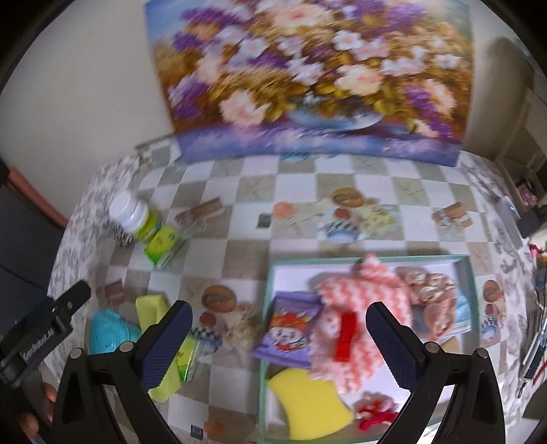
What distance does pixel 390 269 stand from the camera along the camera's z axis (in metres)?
0.245

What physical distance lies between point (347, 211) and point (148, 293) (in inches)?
13.49

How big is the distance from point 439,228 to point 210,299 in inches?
14.57

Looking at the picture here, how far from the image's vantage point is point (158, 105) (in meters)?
0.372

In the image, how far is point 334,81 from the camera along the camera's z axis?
0.254 metres

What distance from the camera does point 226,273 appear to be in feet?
0.941

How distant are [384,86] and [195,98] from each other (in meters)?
0.329

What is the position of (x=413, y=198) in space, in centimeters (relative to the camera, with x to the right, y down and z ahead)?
(22.7, -7.1, 29.3)

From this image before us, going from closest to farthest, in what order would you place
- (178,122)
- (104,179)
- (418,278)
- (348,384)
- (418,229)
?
(348,384), (418,278), (418,229), (178,122), (104,179)

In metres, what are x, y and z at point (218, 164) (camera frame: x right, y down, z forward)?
(-0.116, -0.153, 0.387)

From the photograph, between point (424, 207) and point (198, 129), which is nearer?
point (424, 207)

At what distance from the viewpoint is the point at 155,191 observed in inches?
15.28

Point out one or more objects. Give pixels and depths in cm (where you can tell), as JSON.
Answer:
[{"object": "yellow sponge", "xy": [308, 403], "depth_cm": 17.1}, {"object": "red scrunchie", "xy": [373, 413]}, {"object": "teal-rimmed box", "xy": [270, 273], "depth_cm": 24.4}, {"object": "brown patterned cloth", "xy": [431, 294], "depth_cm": 19.5}, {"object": "pink knitted doll", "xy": [345, 307], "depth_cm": 22.0}, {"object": "purple pouch", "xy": [291, 324], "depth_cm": 20.2}]

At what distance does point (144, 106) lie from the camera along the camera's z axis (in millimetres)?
368

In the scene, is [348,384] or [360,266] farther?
[360,266]

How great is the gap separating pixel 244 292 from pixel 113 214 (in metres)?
0.228

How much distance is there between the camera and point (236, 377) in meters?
0.223

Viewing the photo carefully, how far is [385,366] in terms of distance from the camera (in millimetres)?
199
